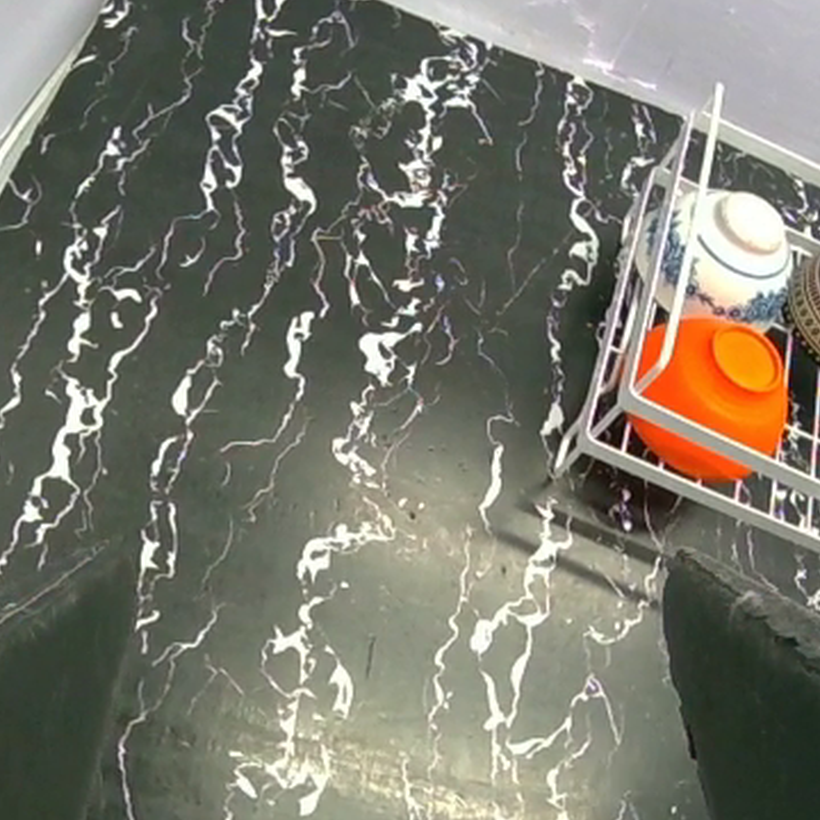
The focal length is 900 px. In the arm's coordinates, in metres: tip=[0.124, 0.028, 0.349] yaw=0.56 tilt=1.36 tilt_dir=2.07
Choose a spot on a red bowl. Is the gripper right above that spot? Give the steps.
Red bowl: pixel (709, 390)
Spot straight below the gripper: (207, 792)
Gap right in the picture ≈ 0.255 m
Gap up in the picture ≈ 0.221 m
Picture right, in the arm's axes = (cos(yaw), sin(yaw)) = (cos(0.56), sin(0.56)) = (0.847, 0.531)
Picture up, in the arm's axes = (-sin(yaw), cos(yaw)) = (-0.531, 0.847)
Move = gap right · picture right + gap up · picture up = 0.255 · (0.847, 0.531) + 0.221 · (-0.531, 0.847) = (0.099, 0.323) m
Target = tip + move = (0.124, 0.028) + (0.099, 0.323) = (0.223, 0.351) m
Distance to move = √(0.099² + 0.323²) = 0.338 m
Lined up (within 0.02 m)? 0.338 ≥ 0.02, so no
